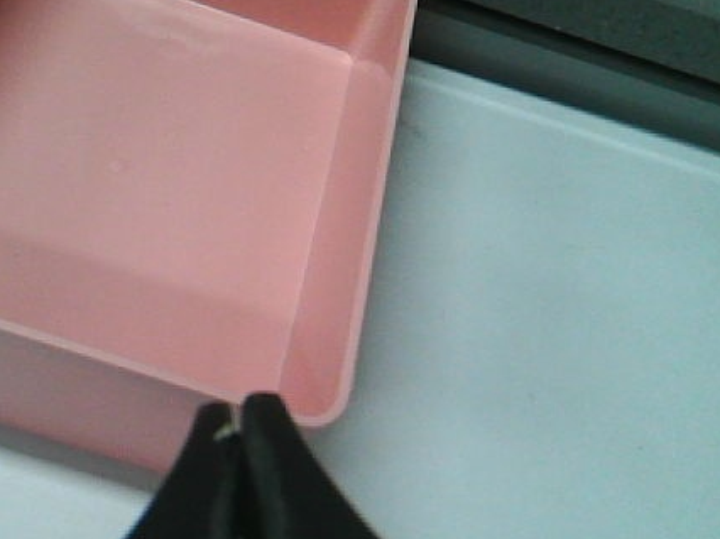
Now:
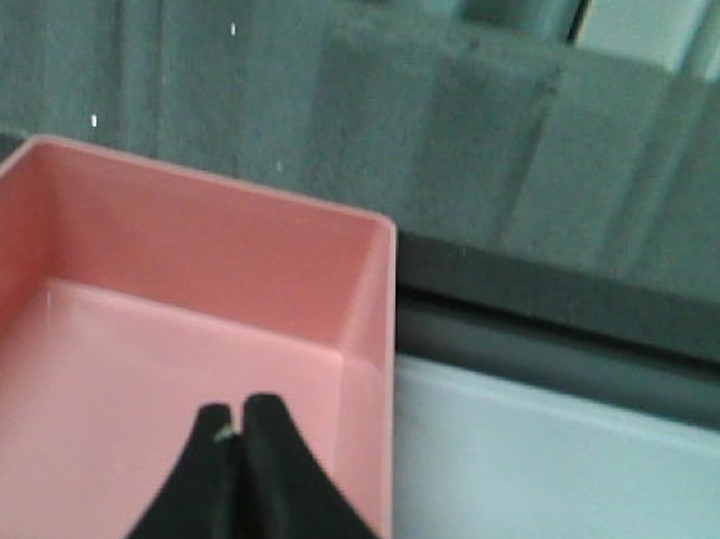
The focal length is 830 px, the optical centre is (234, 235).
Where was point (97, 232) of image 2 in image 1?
out of view
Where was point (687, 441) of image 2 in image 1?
[686, 166]
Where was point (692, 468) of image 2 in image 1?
[683, 195]
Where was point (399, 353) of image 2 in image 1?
[412, 59]
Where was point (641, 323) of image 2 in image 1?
[674, 47]
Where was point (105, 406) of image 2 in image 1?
[101, 105]
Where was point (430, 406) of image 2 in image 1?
[434, 119]
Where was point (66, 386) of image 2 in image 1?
[61, 80]
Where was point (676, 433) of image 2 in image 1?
[678, 157]
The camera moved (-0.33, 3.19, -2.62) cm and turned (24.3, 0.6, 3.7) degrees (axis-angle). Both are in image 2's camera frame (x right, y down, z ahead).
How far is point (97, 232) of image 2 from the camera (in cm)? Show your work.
Match in image 1: out of view, so can't triangulate
Depth ≈ 55.8 cm
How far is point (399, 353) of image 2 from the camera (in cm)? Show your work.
Match in image 1: (412, 59)
Lens distortion: small
Without the rotation = (412, 59) rotated by (-24.3, -0.6, -3.7) degrees = (402, 405)
Shift in y = 405 - 353 = 52 px
Pixels from centre = 405 - 235 = 170 px
Depth = (focal length · move down - pixels from centre · move ahead) / shift = (830 · 3.19 - 170 · (-2.62)) / 52 = (2647.7 - (-445.4)) / 52 = 3093.1 / 52 = 59.5 cm
